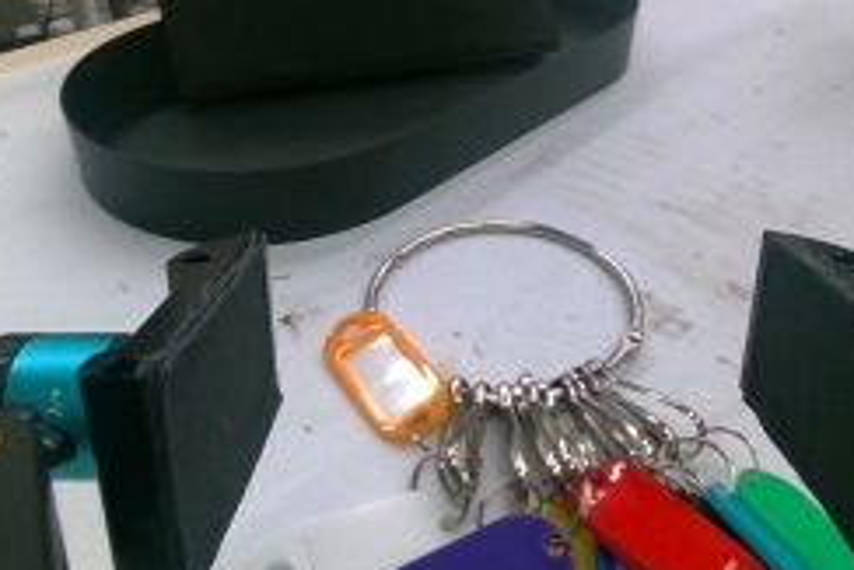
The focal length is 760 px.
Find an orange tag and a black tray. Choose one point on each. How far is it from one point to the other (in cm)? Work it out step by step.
Orange tag: pixel (386, 372), depth ~ 21.6 cm
Black tray: pixel (390, 145), depth ~ 26.6 cm
Offset in the image plane ~ 7.3 cm
Depth offset = 26.6 - 21.6 = 5.0 cm
Total distance = sqrt(offset in the image plane**2 + depth offset**2) = sqrt(7.3**2 + 5.0**2) = 8.8 cm
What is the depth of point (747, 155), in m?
0.32
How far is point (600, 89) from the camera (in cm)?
36.6
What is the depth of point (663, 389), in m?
0.22
